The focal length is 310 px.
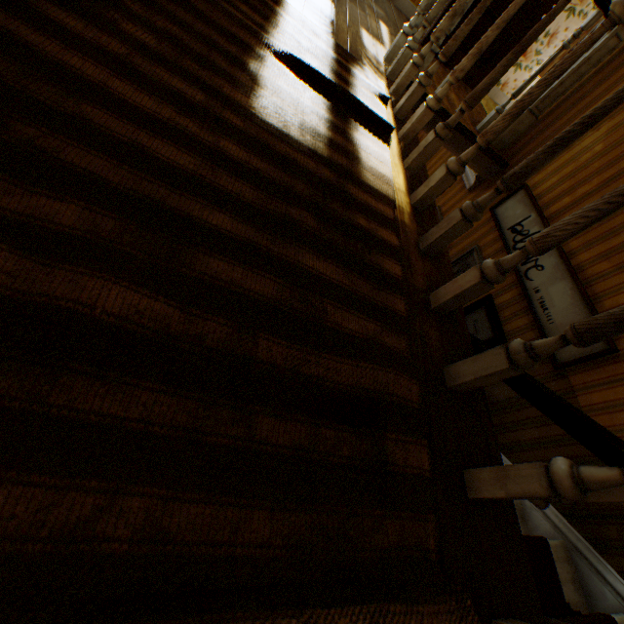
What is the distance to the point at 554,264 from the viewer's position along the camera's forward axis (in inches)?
111

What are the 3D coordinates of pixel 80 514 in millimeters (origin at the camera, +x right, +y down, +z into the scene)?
(-355, 310, 479)

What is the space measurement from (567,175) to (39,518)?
416cm

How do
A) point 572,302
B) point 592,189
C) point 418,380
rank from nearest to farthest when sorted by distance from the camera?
1. point 418,380
2. point 572,302
3. point 592,189

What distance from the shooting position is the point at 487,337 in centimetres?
316

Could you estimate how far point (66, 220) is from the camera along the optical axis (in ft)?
2.18

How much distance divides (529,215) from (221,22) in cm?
318

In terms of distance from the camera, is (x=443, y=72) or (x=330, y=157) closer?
(x=330, y=157)

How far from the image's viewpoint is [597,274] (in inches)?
99.3

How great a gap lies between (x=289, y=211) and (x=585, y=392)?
2651 mm

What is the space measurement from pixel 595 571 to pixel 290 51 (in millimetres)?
3659

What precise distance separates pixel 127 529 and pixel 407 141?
235 cm

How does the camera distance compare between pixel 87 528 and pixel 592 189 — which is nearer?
pixel 87 528

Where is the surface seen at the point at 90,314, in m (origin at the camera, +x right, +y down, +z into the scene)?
(-0.41, 0.00, 0.58)

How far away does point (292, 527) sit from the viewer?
2.04 ft

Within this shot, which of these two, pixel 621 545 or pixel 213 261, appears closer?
pixel 213 261

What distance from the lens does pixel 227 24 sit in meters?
1.46

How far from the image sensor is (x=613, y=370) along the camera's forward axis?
7.34ft

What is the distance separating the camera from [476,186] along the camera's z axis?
4000mm

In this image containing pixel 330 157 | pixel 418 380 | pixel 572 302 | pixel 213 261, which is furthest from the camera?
pixel 572 302

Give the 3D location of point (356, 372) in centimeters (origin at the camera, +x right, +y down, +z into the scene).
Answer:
(12, 17, 85)

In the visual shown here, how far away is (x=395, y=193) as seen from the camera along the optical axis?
165cm

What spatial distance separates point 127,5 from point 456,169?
58.2 inches
